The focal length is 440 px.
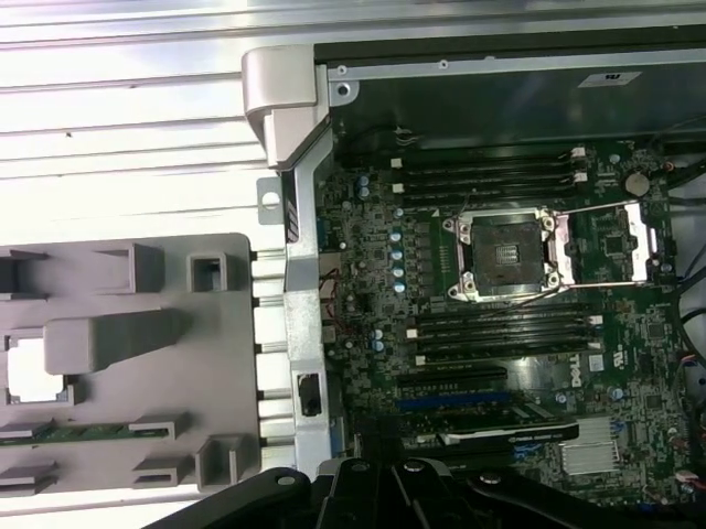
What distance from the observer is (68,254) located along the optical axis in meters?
0.37

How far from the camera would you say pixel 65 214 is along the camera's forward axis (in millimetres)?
374

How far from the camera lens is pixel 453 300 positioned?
1.181 ft

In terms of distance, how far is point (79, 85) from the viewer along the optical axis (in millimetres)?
379

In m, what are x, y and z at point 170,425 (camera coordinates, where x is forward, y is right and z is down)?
(0.340, -0.142, 0.122)

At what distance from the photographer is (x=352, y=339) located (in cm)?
35.6

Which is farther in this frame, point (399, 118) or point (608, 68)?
point (399, 118)

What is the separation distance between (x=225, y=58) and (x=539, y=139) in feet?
0.91

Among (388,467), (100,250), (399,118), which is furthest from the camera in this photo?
(100,250)

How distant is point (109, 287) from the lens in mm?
366

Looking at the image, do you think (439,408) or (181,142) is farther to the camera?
(181,142)

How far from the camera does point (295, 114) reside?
21.3cm

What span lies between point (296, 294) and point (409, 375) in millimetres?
180

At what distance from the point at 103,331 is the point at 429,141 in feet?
0.88

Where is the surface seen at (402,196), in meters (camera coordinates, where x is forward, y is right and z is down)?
(0.352, 0.041, -0.060)

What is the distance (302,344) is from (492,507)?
0.12 meters

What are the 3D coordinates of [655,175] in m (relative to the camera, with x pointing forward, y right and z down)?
(0.365, 0.257, -0.080)

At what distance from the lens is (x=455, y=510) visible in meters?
0.09

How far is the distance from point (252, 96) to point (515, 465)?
33.6 cm

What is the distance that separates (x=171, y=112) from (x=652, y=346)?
0.46 metres

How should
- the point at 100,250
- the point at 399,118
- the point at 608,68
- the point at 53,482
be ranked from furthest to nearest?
the point at 53,482, the point at 100,250, the point at 399,118, the point at 608,68

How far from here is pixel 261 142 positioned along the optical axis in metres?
0.24

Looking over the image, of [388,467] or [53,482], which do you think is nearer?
[388,467]
